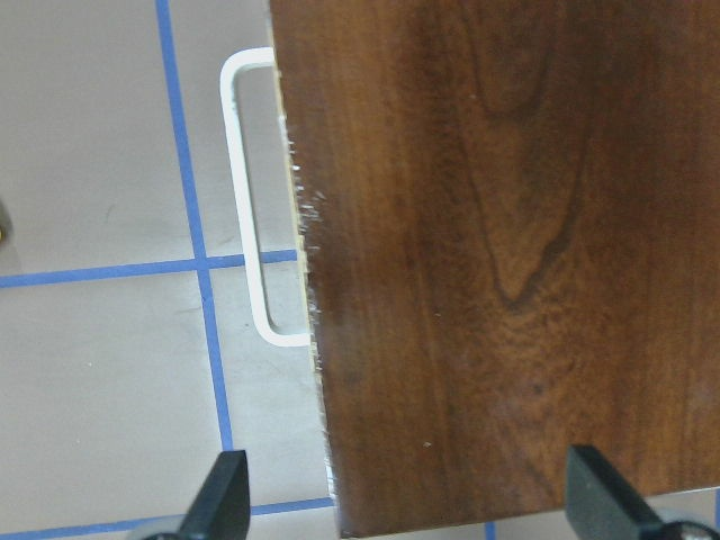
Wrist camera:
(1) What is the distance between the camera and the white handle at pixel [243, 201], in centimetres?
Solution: About 44.5 cm
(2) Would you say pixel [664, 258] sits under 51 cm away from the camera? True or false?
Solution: True
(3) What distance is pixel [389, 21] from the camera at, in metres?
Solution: About 0.231 m
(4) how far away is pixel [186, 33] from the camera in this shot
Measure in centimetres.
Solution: About 42.1 cm
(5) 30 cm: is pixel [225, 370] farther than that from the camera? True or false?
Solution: True
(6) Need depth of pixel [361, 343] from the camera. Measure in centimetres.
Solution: About 25.4 cm
